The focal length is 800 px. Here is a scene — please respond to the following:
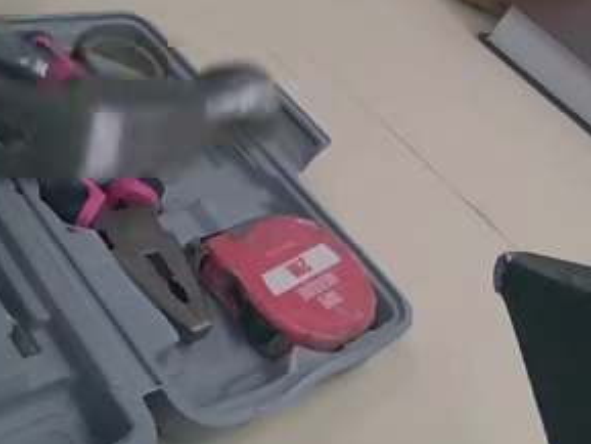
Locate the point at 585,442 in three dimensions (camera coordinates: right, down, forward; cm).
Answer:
(2.9, 2.2, 8.8)

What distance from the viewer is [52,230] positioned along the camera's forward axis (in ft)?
0.855

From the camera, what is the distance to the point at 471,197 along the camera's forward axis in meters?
0.457

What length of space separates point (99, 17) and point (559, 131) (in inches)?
13.60

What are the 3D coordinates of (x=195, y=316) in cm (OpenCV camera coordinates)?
(-3.4, 3.1, 26.6)

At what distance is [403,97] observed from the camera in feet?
1.652

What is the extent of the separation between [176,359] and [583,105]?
433 millimetres

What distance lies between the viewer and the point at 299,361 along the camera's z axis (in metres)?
0.274

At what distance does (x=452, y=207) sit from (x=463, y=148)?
6.6cm

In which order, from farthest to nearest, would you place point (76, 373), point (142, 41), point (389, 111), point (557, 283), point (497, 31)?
point (497, 31), point (389, 111), point (142, 41), point (76, 373), point (557, 283)

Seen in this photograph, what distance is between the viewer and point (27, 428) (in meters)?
0.219

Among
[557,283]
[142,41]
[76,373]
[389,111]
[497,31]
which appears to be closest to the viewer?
[557,283]

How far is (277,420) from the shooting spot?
27.8 centimetres

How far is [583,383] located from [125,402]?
0.530 feet

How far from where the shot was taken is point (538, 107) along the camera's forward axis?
23.35 inches

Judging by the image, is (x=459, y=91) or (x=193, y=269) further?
(x=459, y=91)

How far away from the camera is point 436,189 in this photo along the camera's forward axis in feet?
1.455

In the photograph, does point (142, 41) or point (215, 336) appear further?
point (142, 41)

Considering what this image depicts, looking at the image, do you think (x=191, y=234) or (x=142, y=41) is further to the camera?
(x=142, y=41)

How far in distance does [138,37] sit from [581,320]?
0.317 meters

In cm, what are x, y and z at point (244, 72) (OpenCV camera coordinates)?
(-1.0, -2.9, 15.8)

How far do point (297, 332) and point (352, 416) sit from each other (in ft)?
0.142

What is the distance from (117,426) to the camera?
0.733 ft
